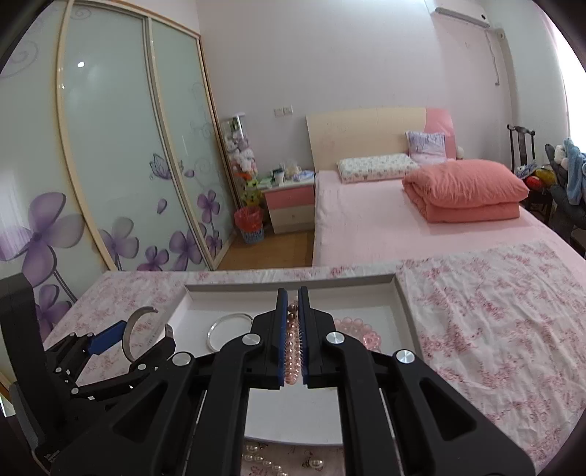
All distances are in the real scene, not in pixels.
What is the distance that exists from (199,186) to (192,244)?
1.595 ft

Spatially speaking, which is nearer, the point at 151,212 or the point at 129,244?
the point at 129,244

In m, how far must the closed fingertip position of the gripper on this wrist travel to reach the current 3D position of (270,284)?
0.191

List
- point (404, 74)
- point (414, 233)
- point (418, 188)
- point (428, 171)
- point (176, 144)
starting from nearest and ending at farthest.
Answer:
point (414, 233), point (428, 171), point (418, 188), point (176, 144), point (404, 74)

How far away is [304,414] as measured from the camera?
169 mm

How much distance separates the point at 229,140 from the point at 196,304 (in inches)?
76.66

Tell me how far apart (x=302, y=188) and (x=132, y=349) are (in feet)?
5.868

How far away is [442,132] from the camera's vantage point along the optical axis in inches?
66.49

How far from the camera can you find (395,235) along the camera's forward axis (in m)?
0.970

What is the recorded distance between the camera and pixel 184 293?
1.100 feet

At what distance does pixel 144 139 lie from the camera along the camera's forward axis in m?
1.104

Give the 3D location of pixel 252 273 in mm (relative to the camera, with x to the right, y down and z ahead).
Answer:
(-72, 64, 396)

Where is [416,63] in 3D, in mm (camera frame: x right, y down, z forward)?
(1222, -1724, 1468)

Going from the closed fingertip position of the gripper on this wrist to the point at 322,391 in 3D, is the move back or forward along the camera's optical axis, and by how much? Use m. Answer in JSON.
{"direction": "forward", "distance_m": 0.060}

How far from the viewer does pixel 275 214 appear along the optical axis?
2072 millimetres

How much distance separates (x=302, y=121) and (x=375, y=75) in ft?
2.854

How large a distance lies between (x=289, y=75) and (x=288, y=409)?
7.580 ft

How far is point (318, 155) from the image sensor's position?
6.642 ft

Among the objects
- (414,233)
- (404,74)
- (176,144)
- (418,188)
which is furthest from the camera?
(404,74)

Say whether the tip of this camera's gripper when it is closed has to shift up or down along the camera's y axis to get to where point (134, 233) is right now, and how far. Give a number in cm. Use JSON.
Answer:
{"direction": "up", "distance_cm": 6.3}

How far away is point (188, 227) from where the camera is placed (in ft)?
5.152

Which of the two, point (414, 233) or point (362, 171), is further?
point (362, 171)

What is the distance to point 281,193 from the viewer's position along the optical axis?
1961 mm

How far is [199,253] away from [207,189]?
1.876 feet

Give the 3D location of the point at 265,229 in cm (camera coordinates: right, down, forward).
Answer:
(-27.0, -8.7, 225.1)

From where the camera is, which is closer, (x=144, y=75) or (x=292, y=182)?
(x=144, y=75)

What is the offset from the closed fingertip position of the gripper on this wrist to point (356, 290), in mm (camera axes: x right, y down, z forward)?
(85, 35, 163)
